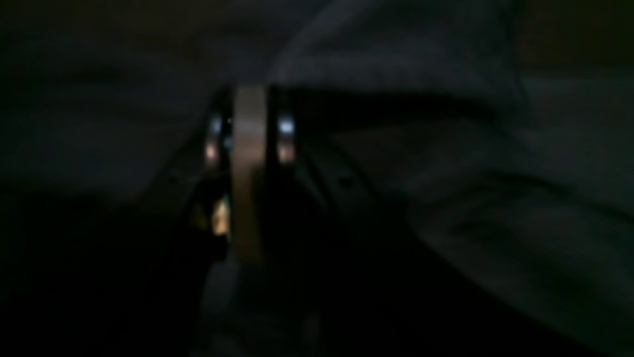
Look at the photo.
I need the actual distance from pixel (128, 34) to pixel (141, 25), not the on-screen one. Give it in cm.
0.7

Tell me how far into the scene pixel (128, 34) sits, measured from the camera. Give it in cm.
17.6

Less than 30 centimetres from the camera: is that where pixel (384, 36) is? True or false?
true

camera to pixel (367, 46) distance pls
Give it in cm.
15.9

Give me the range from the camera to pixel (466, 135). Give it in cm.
16.0

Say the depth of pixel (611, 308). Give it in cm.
15.9

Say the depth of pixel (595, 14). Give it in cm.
16.1

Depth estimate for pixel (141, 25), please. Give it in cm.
17.6

